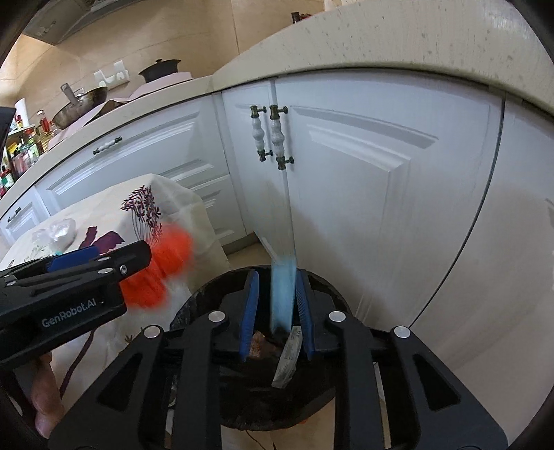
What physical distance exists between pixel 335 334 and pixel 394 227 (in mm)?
183

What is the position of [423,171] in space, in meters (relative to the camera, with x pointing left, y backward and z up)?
(-0.129, -0.153, 0.046)

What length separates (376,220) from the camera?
0.24 meters

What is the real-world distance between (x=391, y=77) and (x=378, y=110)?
38 mm

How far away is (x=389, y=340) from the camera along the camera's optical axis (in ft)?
0.21

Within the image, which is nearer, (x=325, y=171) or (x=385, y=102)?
(x=385, y=102)

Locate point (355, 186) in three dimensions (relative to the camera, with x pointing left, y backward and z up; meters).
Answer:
(-0.096, -0.250, 0.045)

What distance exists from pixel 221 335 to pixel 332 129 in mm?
253

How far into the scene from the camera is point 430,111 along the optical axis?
4.69 inches

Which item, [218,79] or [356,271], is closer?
[356,271]

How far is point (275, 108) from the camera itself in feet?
1.00

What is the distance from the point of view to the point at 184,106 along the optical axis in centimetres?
57.7

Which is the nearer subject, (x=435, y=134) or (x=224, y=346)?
(x=224, y=346)

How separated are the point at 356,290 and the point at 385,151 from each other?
0.781 ft

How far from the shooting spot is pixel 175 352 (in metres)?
0.06

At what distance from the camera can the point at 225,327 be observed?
7.3 cm

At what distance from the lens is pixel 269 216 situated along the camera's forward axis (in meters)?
0.64
